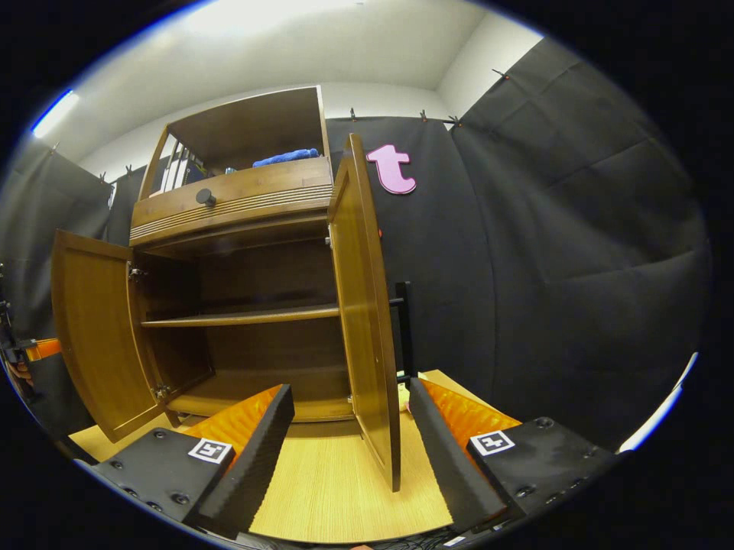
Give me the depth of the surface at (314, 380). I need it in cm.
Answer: I'd estimate 75.3 cm.
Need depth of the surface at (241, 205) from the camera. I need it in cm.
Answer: About 46.7 cm from the camera.
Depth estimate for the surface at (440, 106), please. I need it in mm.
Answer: Close to 1342 mm.
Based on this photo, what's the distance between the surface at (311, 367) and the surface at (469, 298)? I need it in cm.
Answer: roughly 68.4 cm
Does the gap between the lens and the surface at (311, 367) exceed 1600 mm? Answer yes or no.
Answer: no
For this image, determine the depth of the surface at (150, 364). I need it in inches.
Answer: The surface at (150, 364) sits about 17.1 in away.
